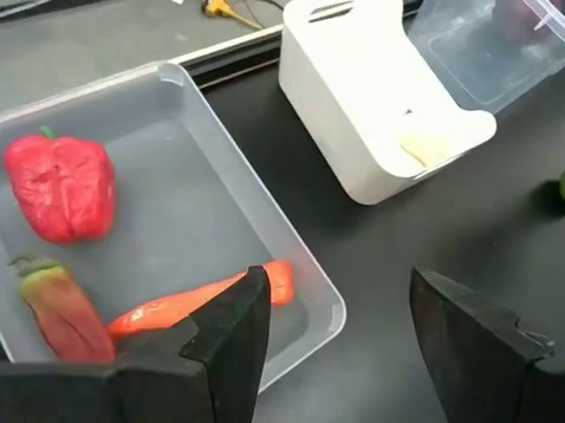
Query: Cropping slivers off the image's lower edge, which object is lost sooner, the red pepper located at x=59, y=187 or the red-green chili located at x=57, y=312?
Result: the red-green chili
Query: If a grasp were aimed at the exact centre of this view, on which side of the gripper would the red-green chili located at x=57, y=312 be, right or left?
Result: left
